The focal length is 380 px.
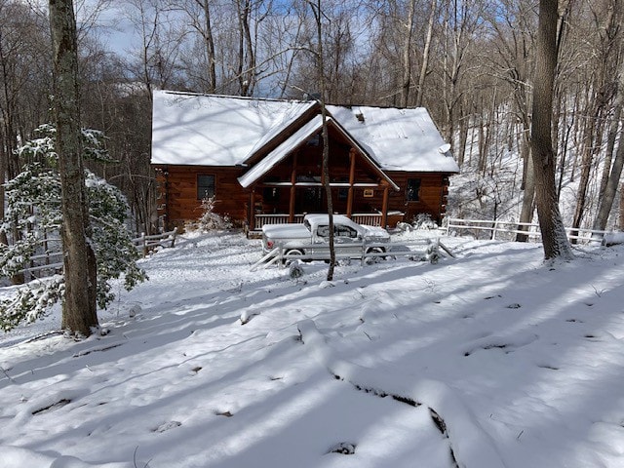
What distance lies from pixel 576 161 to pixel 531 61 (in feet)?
53.2

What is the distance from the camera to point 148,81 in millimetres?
29219

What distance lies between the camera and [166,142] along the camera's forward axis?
64.2 ft

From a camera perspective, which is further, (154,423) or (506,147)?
(506,147)

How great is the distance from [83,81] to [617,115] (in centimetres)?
2982

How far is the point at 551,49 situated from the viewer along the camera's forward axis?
29.5 ft

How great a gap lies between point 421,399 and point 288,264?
32.4 ft

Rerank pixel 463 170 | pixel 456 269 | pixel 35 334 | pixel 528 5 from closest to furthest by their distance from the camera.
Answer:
pixel 35 334 < pixel 456 269 < pixel 528 5 < pixel 463 170

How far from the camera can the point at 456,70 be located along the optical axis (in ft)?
88.7

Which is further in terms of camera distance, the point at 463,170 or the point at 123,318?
the point at 463,170

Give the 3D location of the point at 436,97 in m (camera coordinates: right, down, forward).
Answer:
(11.81, -13.02, 36.41)

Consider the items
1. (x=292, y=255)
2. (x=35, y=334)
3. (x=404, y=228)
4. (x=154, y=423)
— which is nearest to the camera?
(x=154, y=423)

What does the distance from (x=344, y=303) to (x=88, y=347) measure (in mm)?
4878

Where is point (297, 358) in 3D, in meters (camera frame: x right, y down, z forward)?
(-0.18, 1.60, 4.93)

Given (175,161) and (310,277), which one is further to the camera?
(175,161)

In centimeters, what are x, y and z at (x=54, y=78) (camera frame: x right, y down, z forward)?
(-435, -263, 647)

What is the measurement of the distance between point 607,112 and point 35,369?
23.4 m

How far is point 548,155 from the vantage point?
930 cm

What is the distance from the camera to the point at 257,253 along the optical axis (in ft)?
50.9

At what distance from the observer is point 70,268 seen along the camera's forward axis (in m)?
7.20

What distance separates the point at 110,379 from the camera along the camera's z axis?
17.6 ft

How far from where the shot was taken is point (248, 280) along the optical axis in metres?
11.8

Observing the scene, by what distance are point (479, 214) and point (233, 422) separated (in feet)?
91.7
